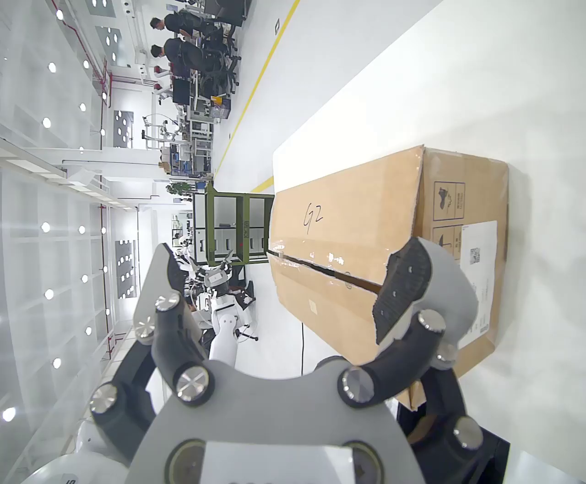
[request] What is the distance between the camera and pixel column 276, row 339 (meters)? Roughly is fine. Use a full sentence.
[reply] The camera sees pixel column 276, row 339 at a depth of 2.53 m.
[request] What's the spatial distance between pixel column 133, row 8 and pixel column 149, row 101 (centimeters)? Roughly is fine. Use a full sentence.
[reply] A straight line from pixel column 133, row 8 to pixel column 149, row 101 would be 211 cm long.
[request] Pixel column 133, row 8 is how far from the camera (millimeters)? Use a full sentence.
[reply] From where the picture was taken, pixel column 133, row 8 is about 4026 mm away.
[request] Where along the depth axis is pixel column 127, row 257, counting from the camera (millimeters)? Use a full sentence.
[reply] The z-distance from the camera to pixel column 127, row 257 is 6123 mm.
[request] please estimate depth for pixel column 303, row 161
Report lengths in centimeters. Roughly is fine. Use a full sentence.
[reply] Pixel column 303, row 161 lies at roughly 66 cm from the camera.
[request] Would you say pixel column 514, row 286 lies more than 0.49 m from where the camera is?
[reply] No
